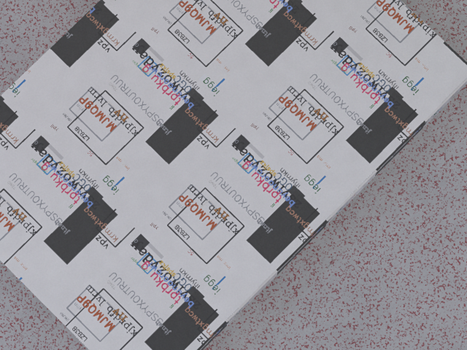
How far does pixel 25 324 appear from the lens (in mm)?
834

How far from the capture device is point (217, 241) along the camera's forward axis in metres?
0.826

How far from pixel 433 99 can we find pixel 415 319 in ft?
0.350

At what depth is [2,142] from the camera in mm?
835

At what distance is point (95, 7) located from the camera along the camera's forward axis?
847mm

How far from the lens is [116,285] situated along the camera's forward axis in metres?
0.822

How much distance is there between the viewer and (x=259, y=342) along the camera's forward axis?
0.833 metres

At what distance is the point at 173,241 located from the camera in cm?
82.6

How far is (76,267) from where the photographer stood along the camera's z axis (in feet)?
2.702

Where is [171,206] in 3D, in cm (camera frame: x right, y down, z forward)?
(-3.0, 1.5, 82.9)

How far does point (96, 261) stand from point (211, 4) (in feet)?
0.453

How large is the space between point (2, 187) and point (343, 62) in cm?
17.5

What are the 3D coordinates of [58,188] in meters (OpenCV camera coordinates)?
(-0.084, 0.006, 0.831)

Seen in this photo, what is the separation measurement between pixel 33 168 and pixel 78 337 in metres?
0.084

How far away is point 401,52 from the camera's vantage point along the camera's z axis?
843 millimetres

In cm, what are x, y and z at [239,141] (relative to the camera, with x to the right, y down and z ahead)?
(0.3, -1.6, 83.5)

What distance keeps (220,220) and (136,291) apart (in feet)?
0.172

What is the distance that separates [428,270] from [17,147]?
8.15 inches
